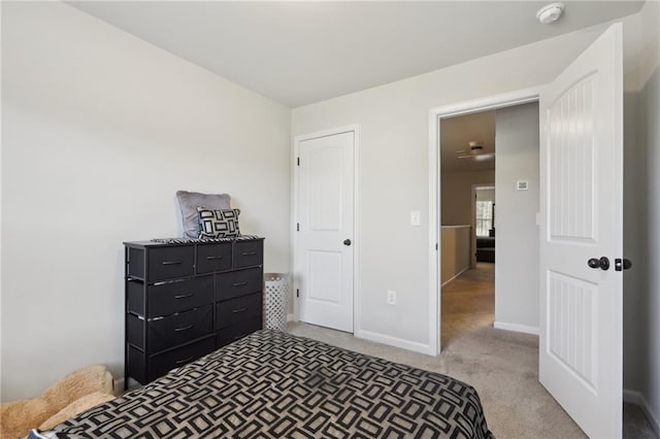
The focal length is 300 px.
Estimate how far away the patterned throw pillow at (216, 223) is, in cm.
237.0
